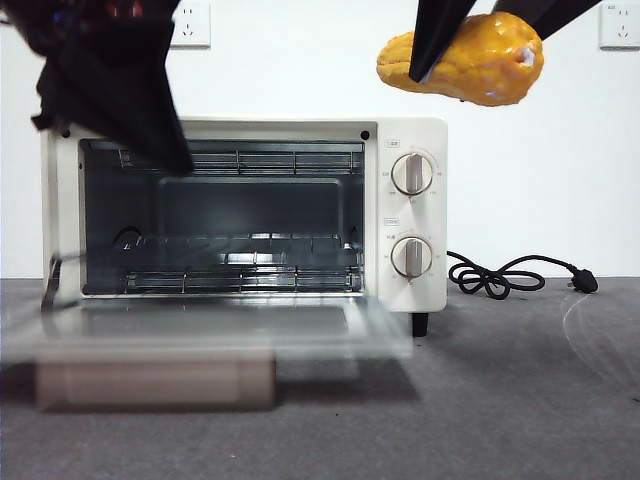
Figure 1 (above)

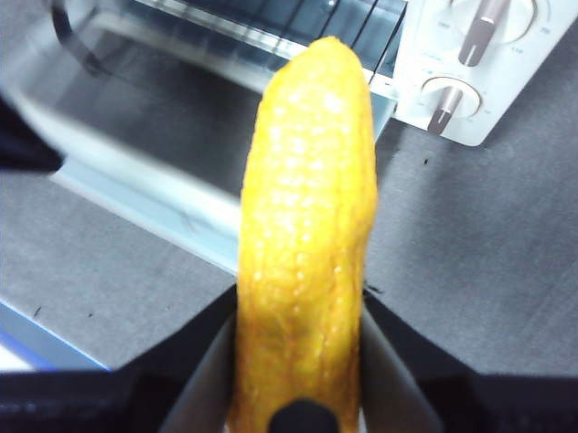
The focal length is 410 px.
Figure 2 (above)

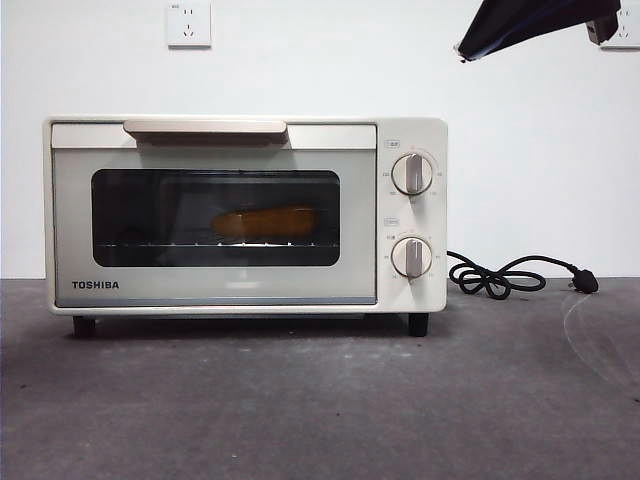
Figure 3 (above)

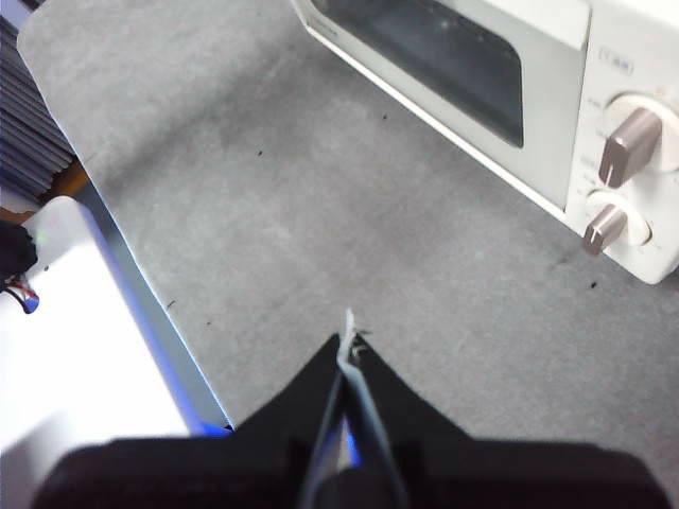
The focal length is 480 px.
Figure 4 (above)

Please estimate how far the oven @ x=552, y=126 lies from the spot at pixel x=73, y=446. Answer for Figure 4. 0.432 meters
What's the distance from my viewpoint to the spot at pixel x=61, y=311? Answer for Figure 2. 0.331 meters
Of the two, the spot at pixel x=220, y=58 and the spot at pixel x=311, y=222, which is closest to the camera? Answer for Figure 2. the spot at pixel x=311, y=222
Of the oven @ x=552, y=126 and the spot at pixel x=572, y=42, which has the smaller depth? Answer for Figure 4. the spot at pixel x=572, y=42
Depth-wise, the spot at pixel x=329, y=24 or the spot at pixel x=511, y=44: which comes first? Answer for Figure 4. the spot at pixel x=511, y=44
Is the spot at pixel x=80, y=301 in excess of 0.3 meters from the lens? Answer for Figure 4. yep
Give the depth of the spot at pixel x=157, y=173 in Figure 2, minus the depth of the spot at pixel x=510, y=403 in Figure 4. 0.048 meters
